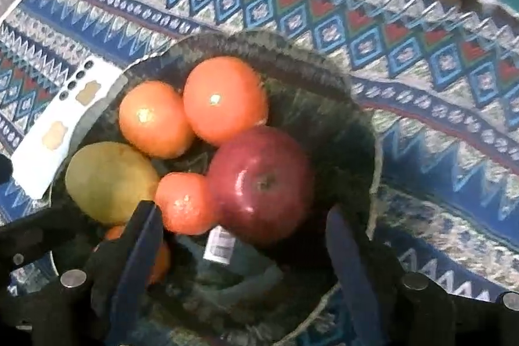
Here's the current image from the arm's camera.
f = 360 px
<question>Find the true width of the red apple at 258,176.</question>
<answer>roughly 2.3 inches</answer>
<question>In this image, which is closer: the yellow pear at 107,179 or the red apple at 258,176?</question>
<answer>The red apple is the nearer one.</answer>
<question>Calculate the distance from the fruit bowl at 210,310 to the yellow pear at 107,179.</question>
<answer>Straight line: 4.6 inches.</answer>
